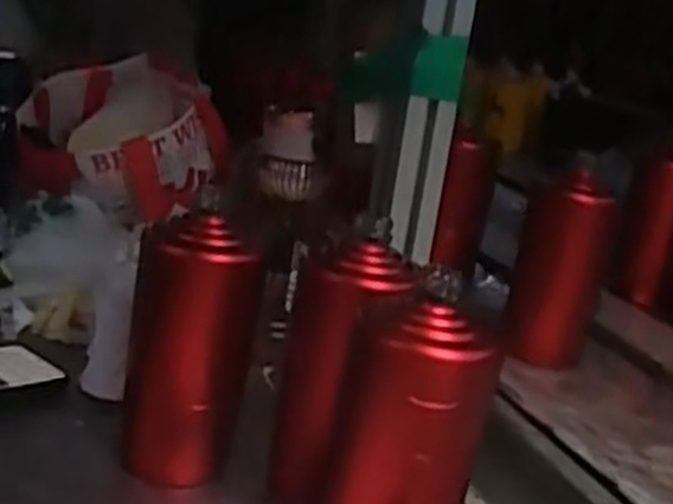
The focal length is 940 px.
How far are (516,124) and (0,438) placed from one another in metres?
2.222

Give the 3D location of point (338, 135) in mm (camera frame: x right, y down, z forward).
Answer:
(2, -109, 872)

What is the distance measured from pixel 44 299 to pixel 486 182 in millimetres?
568

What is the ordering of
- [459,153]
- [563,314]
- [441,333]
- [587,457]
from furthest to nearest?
[459,153], [563,314], [587,457], [441,333]

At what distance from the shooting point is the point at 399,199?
30.43 inches

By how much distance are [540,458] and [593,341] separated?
317mm

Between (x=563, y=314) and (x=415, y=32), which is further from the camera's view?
(x=563, y=314)

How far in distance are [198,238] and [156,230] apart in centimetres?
4.4

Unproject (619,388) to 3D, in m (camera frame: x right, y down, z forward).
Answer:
(0.269, 0.130, 0.906)

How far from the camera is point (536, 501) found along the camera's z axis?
2.511ft

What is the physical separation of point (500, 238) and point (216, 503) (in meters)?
0.691

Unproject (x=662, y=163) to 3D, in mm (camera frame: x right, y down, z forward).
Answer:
(405, -110, 1183)

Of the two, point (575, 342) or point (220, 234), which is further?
point (575, 342)

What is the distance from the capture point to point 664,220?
1190 mm

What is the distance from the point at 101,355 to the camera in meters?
0.804

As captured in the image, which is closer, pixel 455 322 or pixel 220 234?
pixel 455 322

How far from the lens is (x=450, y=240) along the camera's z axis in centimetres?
117.3

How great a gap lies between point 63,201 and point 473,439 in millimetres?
539

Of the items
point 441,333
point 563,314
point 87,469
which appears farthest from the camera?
point 563,314

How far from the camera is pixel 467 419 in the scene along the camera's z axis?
1.727ft

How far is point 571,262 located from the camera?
919 millimetres

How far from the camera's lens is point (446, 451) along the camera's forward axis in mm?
529

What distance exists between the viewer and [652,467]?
73.5cm
